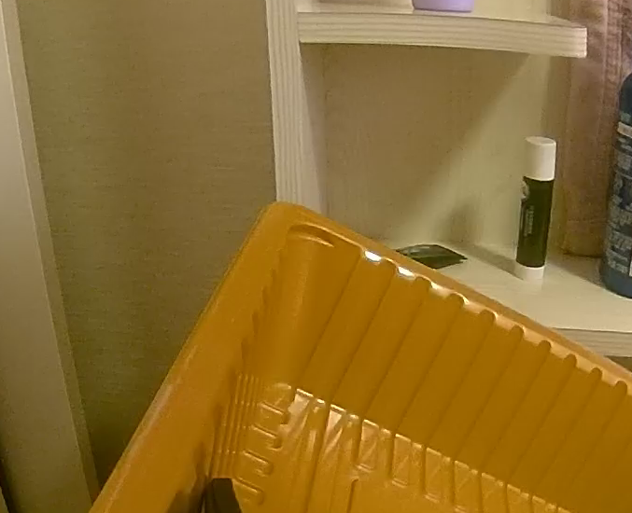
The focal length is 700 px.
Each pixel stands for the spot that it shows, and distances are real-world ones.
As the crow flies, the point at (418, 391) to the point at (169, 471) is 184 mm.
Relative to the camera, the point at (494, 353) sits at a depth of 284 mm.
The depth at the point at (418, 391) is 287 mm.
The segment joining the point at (196, 270) and the point at (191, 375) has a length of 284 mm.
The point at (414, 176) lies at a distance from the point at (507, 319) of about 126 mm.
Measured from the camera, the farther of the point at (169, 471) and the point at (414, 176) is the point at (414, 176).
The distance between the lens and the point at (507, 319) is 282 mm.
